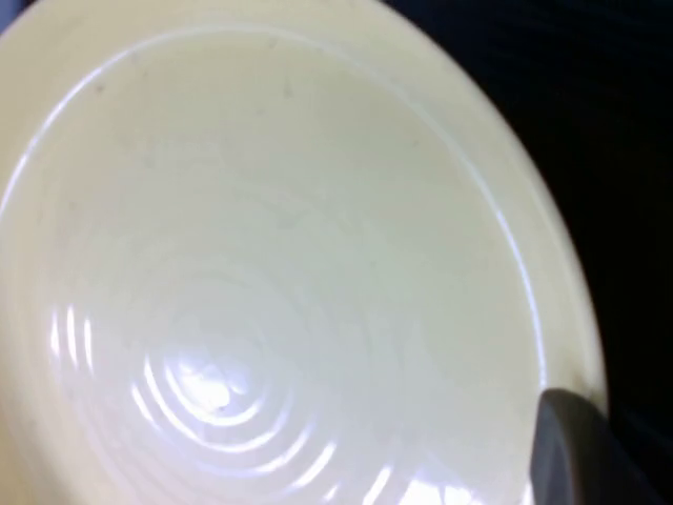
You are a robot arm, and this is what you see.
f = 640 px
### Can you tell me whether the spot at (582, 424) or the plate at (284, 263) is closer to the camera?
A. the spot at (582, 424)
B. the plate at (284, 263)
A.

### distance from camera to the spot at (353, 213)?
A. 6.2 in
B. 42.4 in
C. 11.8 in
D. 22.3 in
A.

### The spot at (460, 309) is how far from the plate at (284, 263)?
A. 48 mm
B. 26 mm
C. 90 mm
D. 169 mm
A.

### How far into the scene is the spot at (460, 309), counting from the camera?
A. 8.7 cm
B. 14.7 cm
B.

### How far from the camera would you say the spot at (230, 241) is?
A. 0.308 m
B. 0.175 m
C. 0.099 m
B.

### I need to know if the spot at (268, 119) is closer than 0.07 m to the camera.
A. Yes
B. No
B.

